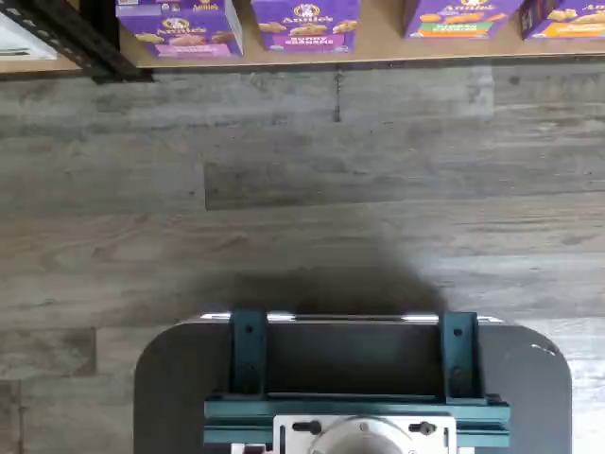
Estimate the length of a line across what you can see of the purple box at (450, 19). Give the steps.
Real size ≈ 14.3 cm
Opposite edges: (407, 19), (508, 19)
Size in pixels = 508 − 407 = 101 px
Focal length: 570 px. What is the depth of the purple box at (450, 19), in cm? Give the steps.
Depth = focal length × real size ÷ size in pixels = 570 × 14.3 ÷ 101 = 80.7 cm
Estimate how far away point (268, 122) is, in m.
0.990
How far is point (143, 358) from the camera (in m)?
0.660
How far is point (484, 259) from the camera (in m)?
0.978
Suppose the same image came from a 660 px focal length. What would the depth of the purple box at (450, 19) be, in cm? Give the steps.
Depth = focal length × real size ÷ size in pixels = 660 × 14.3 ÷ 101 = 93.4 cm
